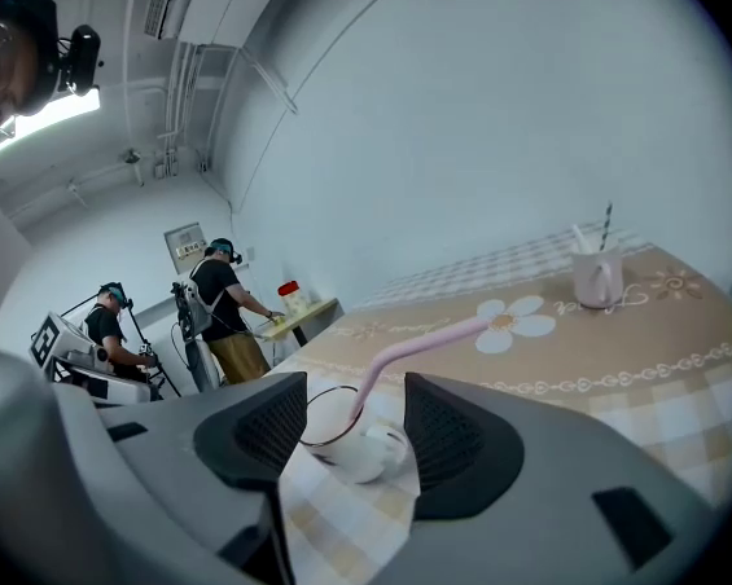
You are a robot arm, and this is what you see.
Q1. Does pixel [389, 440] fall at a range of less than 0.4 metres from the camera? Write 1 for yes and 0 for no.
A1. 1

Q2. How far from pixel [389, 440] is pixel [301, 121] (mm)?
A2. approximately 1571 millimetres

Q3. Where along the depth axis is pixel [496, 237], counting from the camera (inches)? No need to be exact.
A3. approximately 28 inches

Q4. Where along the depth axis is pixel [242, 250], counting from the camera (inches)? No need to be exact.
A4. approximately 92 inches

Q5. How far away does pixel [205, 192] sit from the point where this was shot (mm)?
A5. approximately 1969 millimetres

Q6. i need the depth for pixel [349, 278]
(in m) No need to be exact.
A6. approximately 1.38 metres

